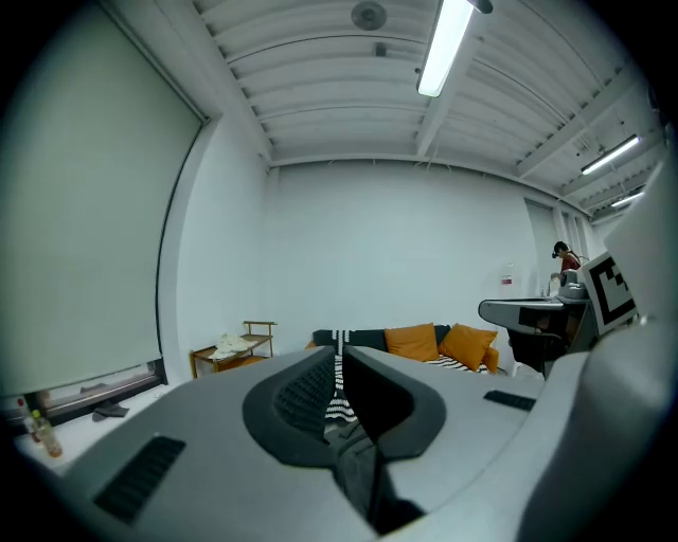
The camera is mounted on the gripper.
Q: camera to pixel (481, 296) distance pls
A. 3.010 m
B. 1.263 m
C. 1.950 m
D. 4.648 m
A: C.
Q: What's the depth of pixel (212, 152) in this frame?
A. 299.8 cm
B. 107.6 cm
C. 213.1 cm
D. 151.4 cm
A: B.
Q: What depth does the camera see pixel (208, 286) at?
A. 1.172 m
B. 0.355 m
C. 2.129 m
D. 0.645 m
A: A.
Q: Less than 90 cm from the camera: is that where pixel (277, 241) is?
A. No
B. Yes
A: A.
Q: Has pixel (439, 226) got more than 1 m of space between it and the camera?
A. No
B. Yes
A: B.
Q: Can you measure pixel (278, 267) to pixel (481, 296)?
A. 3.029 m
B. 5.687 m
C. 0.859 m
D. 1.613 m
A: A.
